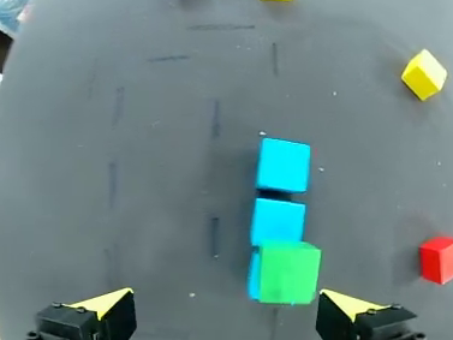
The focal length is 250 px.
- the blue cube located at (x=284, y=160) aperture needed: 33mm.
- the red cube located at (x=439, y=252) z distance from camera: 144mm.
- Distance (the blue cube located at (x=284, y=160), the green cube located at (x=290, y=264)): 65mm.
